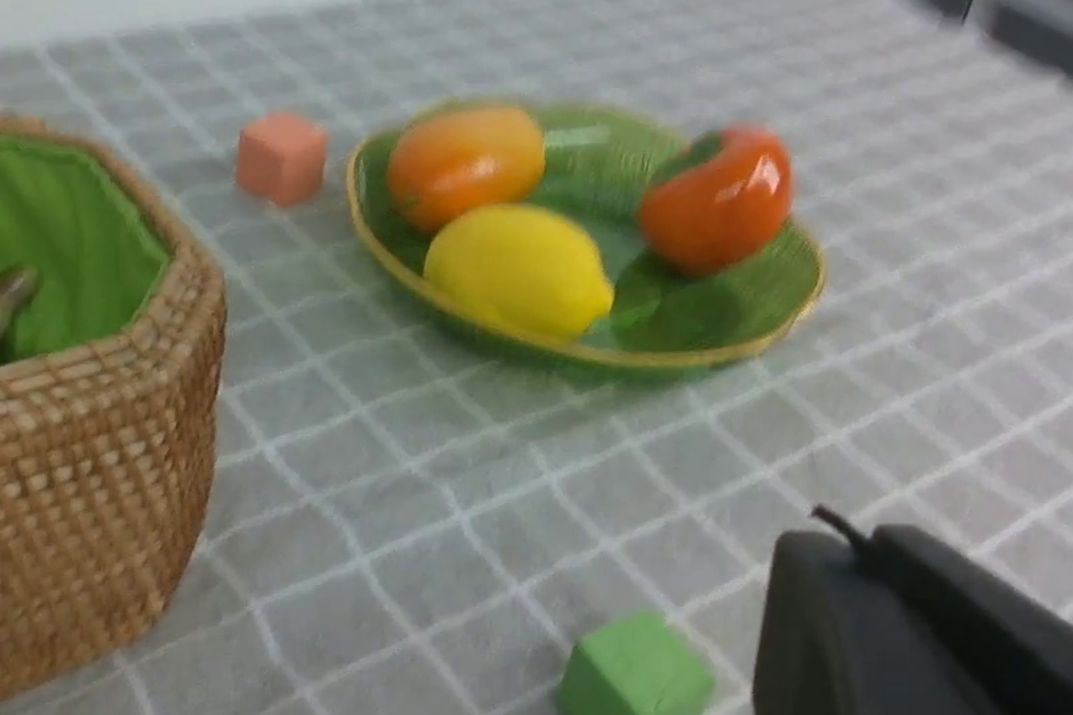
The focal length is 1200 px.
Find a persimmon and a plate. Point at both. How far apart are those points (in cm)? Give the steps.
Persimmon: pixel (465, 163), depth ≈ 62.8 cm
Plate: pixel (685, 327), depth ≈ 62.2 cm
Difference in the image plane ≈ 14.2 cm
Depth difference = 62.8 − 62.2 = 0.6 cm
Straight-line distance = √(difference in the image plane² + depth difference²) = √(14.2² + 0.6²) = 14.2 cm
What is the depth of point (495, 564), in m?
0.475
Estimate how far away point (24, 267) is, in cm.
47.8
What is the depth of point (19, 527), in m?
0.357
